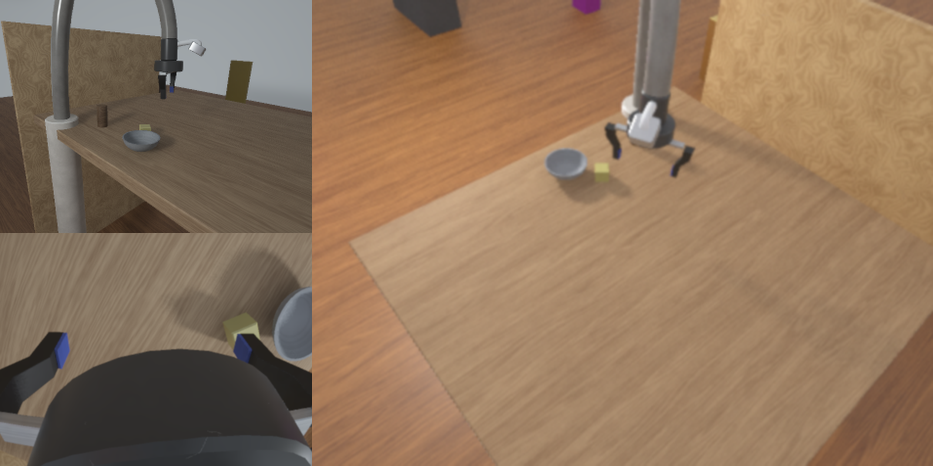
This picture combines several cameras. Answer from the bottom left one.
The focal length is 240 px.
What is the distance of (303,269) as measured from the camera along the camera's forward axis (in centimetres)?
21.8

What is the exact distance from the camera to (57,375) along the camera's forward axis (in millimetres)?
255

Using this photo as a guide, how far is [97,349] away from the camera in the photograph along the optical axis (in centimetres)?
24.3

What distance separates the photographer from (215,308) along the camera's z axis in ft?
0.76

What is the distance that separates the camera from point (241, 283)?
22.1 centimetres

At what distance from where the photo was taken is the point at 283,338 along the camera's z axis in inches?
9.90

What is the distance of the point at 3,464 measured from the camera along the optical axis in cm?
42.2

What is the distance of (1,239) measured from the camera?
173 mm
